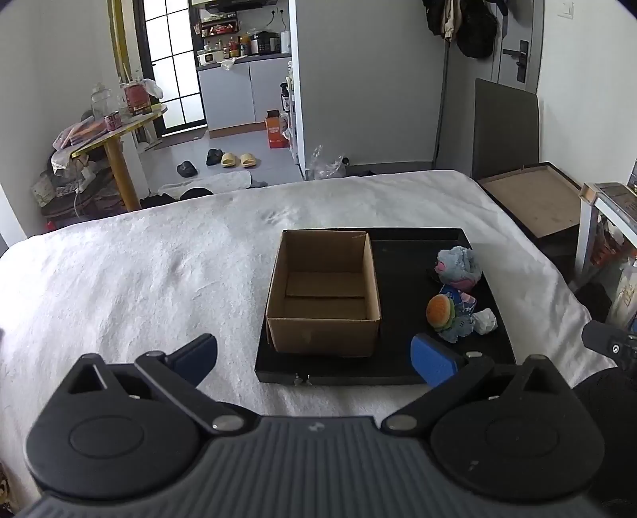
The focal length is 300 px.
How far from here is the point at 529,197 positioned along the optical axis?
0.728 metres

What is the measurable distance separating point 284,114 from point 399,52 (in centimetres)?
97.8

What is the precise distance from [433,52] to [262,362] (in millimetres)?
1774

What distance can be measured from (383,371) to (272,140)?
80.20 inches

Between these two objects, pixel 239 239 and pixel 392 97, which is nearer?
pixel 239 239

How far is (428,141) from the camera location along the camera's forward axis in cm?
168.1

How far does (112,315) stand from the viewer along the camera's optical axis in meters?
0.493

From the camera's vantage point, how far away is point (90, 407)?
0.053m

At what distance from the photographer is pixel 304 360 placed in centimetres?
40.4

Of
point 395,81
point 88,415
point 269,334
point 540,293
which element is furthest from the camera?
point 395,81

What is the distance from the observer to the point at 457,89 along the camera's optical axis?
131.9cm

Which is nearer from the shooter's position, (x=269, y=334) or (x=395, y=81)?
(x=269, y=334)

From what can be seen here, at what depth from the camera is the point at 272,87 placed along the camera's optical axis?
2.215 metres

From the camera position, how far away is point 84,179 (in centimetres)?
108.1

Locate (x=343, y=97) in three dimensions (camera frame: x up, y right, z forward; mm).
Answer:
(921, 153, 1430)

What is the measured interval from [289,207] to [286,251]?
26.2 centimetres

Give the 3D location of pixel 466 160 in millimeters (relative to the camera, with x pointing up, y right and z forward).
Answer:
(596, 854, 1447)

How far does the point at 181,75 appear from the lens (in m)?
2.295

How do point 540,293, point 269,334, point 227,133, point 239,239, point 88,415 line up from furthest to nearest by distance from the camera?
point 227,133, point 239,239, point 540,293, point 269,334, point 88,415

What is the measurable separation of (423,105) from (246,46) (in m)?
1.765

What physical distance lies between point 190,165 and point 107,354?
175.4 cm

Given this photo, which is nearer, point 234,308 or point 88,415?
point 88,415

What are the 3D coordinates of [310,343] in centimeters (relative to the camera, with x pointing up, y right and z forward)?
(-10.1, -0.6, 38.1)
